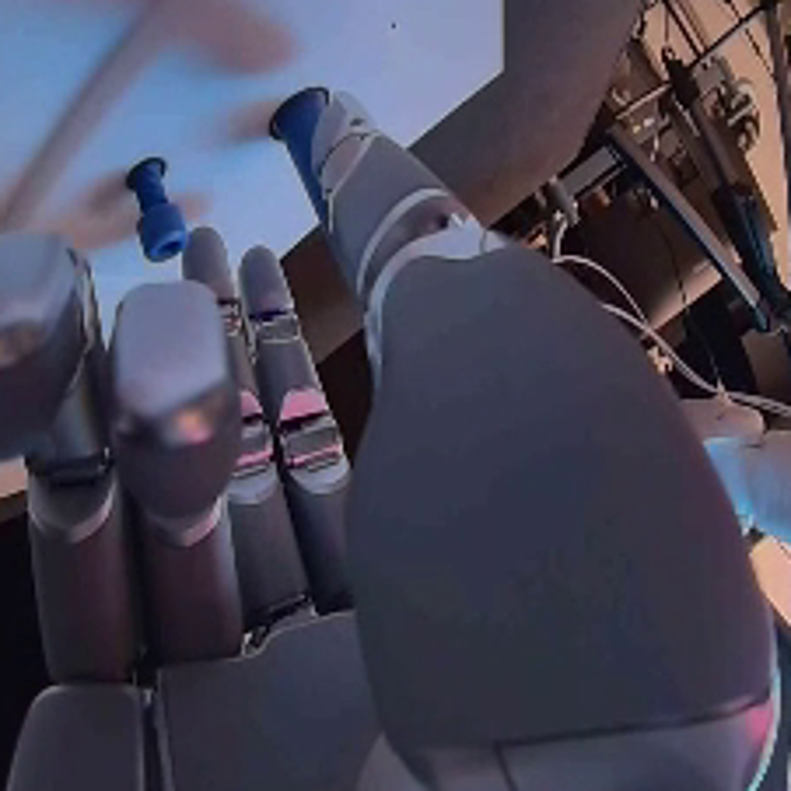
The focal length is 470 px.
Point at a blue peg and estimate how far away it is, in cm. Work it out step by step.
Location: (155, 204)
Edges: (141, 164), (172, 257)
Size in pixels = sqrt((172 - 141)^2 + (257 - 164)^2) = 98 px
True size ≈ 2.3 cm
Depth = focal length * true size / size in pixels = 470 * 2.3 / 98 = 11.0 cm
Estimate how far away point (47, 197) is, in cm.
10.3
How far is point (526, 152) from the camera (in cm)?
42.5
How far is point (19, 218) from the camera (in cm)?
10.1
